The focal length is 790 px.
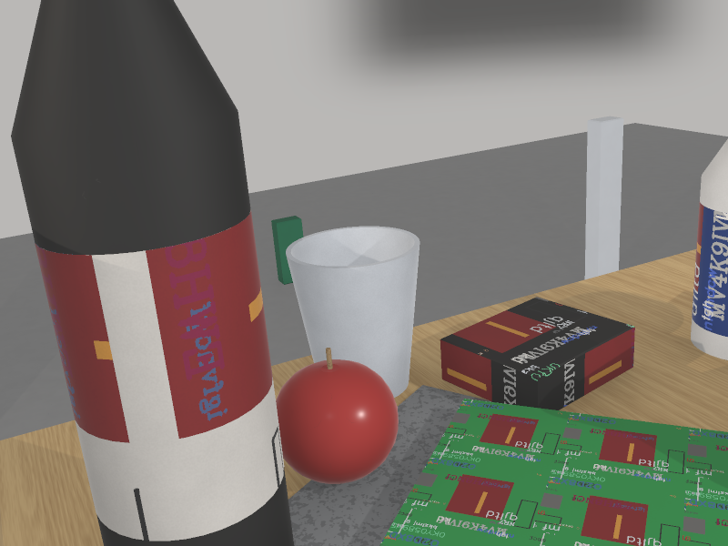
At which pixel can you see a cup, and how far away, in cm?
(358, 297), 42.3 cm

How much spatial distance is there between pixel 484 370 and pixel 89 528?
0.22 metres

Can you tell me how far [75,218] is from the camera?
0.25 metres

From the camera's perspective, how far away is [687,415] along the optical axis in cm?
41.8

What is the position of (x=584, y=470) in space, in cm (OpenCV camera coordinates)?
(10.0, 9.0, 35.9)

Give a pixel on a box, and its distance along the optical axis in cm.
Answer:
(538, 355), 43.4 cm

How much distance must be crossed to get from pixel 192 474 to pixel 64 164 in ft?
0.38

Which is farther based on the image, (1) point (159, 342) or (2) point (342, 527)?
(2) point (342, 527)

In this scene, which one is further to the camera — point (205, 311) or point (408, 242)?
point (408, 242)

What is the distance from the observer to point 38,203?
0.836 ft

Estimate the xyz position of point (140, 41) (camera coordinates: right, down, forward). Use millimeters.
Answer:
(-69, -72, 245)

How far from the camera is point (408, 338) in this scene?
0.45 meters

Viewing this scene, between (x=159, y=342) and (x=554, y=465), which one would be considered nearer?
(x=159, y=342)

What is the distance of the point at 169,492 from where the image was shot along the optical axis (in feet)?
0.92

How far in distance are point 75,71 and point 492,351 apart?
27.7cm

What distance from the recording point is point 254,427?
0.29 metres

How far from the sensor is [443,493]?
0.35 metres

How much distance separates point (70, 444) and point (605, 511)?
0.28 metres

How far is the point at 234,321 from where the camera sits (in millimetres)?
277
